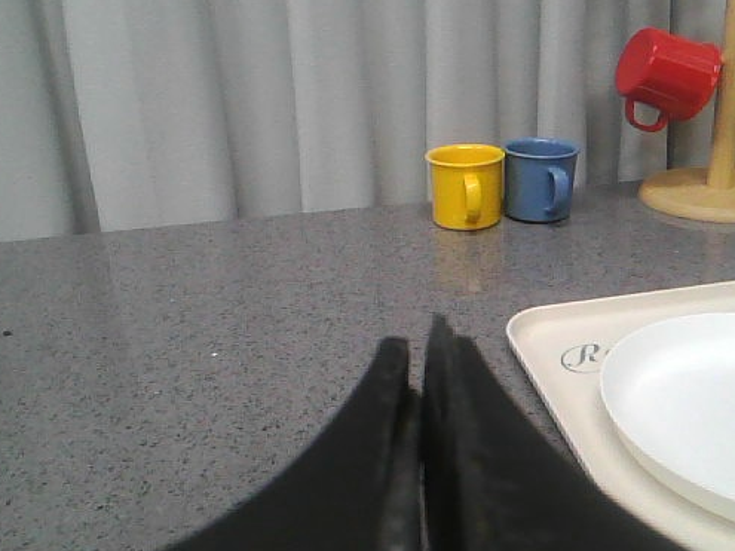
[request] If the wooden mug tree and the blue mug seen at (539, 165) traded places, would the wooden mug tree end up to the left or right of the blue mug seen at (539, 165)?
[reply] Left
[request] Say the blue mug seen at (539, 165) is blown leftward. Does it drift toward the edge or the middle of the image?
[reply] The middle
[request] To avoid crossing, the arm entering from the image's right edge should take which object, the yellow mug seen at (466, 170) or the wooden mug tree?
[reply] The wooden mug tree
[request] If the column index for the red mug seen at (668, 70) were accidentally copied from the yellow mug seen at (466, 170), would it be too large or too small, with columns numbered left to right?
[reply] Too small
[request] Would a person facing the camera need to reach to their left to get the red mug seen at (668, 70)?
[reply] Yes
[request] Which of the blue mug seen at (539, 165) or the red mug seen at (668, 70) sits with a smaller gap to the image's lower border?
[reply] The blue mug
